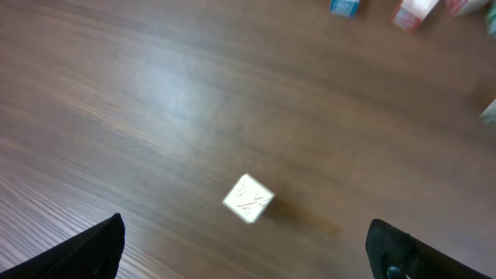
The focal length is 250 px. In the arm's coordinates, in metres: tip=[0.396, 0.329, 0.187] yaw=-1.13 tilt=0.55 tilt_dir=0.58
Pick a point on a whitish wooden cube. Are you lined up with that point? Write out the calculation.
Whitish wooden cube: pixel (246, 201)
Going straight down, the gripper lands at: (257, 196)
Error right in the picture ≈ -0.010 m
Error up in the picture ≈ -0.004 m
Picture right, in the arm's axes = (cos(yaw), sin(yaw)) = (cos(-1.13), sin(-1.13)) = (0.427, -0.904)
Picture up, in the arm's axes = (-sin(yaw), cos(yaw)) = (0.904, 0.427)
Move = error right * picture right + error up * picture up = -0.010 * (0.427, -0.904) + (-0.004) * (0.904, 0.427) = (-0.008, 0.007) m
Goal = tip + move = (0.396, 0.329) + (-0.008, 0.007) = (0.388, 0.336) m
Length of the move = sqrt((-0.008)^2 + 0.007^2) = 0.011 m
Lined up (within 0.02 m)? 0.011 < 0.02, so yes
